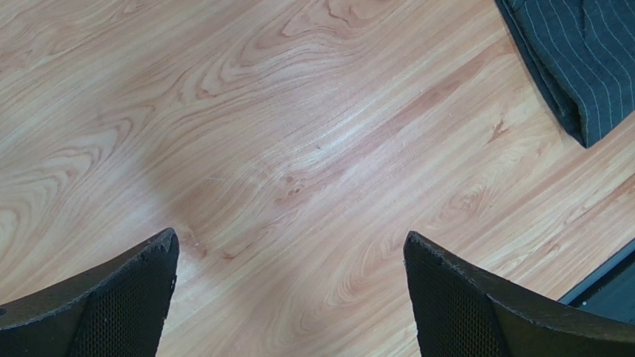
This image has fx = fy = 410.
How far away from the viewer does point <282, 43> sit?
It's roughly 30.6 cm from the lens.
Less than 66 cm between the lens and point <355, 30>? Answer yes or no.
Yes
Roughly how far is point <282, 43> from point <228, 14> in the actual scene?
Approximately 4.3 cm.
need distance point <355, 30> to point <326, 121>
I get 7.2 cm.
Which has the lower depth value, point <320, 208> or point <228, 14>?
It looks like point <228, 14> is nearer.
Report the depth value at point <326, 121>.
Looks like 32.8 cm.
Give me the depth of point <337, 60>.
The depth is 32.1 cm.
